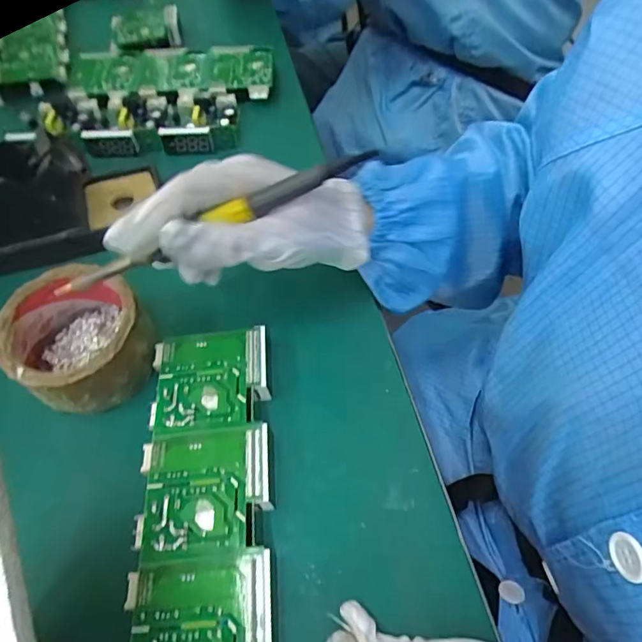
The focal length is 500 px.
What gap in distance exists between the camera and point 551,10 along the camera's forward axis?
589 millimetres

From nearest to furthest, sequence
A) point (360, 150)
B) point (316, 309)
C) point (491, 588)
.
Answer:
point (316, 309) → point (491, 588) → point (360, 150)

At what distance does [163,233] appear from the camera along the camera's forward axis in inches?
10.45

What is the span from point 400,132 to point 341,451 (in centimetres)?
51.2

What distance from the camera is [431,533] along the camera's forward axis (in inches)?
11.26

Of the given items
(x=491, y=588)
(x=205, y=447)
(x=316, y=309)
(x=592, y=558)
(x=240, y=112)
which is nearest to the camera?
(x=592, y=558)

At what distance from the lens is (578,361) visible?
0.25 meters

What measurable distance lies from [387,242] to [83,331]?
213 mm

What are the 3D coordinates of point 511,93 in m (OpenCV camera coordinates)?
(0.242, -0.290, 0.633)

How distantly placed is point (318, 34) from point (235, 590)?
1.00m

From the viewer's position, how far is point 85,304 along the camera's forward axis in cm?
35.5

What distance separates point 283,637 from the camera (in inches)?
10.06

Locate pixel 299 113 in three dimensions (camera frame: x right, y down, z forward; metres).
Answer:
(-0.021, -0.208, 0.499)

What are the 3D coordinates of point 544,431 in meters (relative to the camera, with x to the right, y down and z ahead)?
(0.122, 0.061, 0.273)

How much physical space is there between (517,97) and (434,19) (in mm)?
163

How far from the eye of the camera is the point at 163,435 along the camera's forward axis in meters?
0.30

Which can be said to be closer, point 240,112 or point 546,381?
point 546,381

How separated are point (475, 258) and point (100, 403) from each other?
279mm

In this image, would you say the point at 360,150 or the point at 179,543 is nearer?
the point at 179,543

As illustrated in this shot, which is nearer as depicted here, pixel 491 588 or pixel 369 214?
pixel 369 214

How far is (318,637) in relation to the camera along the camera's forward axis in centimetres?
25.7

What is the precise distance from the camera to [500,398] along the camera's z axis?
31.2 centimetres

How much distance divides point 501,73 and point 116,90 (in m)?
0.45
